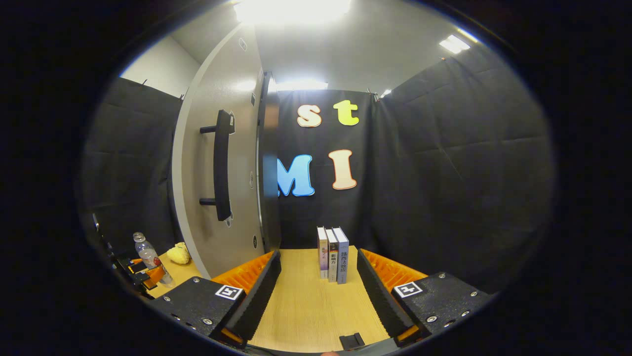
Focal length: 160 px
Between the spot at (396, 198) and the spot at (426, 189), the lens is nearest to the spot at (426, 189).
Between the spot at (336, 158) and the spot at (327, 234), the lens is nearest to the spot at (327, 234).
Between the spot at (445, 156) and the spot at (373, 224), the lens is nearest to the spot at (445, 156).
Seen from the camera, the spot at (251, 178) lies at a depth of 41 centimeters.
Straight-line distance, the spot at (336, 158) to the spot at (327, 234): 63 centimeters.
